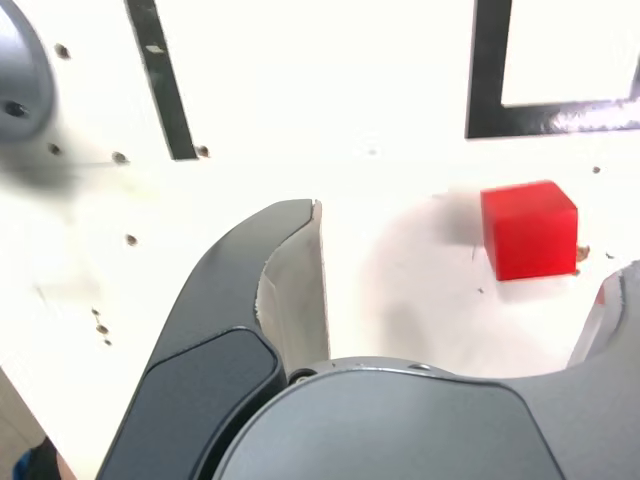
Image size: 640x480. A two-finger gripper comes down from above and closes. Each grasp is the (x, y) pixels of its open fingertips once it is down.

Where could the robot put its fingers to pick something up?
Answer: [[511, 284], [535, 145]]

